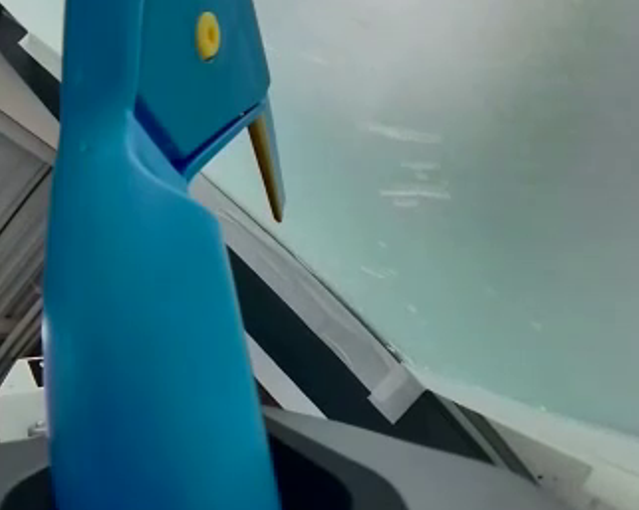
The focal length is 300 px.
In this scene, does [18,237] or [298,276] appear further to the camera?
[18,237]

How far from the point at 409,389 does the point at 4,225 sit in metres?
2.564

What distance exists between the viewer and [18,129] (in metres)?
0.995

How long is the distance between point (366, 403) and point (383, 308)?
12.5 cm

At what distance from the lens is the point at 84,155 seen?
0.048 m

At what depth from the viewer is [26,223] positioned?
154.1cm

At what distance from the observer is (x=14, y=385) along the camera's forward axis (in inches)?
4.17

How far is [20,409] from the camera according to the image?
0.326 feet

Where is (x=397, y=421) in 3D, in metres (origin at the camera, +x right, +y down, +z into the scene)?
(0.112, 0.213, 0.377)

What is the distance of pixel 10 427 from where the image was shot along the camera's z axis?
9.2cm

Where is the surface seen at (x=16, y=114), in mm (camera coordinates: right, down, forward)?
(-1424, -746, 895)

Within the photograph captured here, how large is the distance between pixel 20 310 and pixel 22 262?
736mm

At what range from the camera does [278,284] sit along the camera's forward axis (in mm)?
395

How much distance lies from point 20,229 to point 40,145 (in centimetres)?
86.9

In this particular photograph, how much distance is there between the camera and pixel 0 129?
35.58 inches
